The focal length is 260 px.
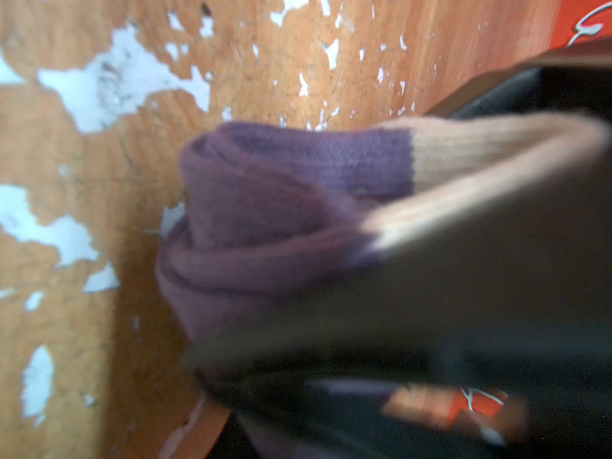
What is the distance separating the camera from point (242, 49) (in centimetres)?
7.0

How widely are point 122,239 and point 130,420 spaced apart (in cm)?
4.9

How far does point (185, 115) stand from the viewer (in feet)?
0.21

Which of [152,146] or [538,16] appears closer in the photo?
[152,146]

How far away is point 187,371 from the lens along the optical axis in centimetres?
7.9

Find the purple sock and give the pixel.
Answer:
(279, 207)

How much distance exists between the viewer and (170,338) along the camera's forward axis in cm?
7.4

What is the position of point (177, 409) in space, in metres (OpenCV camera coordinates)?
(-0.040, 0.053, 0.081)

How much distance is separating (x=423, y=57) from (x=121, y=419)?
19.5 centimetres

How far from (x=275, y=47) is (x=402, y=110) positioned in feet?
0.29

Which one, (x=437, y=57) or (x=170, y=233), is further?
(x=437, y=57)

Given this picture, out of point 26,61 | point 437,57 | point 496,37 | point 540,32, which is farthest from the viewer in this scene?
point 540,32

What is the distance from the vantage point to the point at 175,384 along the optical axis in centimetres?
7.9

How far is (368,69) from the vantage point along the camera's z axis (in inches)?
4.37

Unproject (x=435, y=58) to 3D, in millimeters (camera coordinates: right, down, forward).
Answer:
(77, -96, 154)

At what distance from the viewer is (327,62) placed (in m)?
0.09

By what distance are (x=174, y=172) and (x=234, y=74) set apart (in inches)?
1.20

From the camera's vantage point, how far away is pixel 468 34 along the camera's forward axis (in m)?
0.18
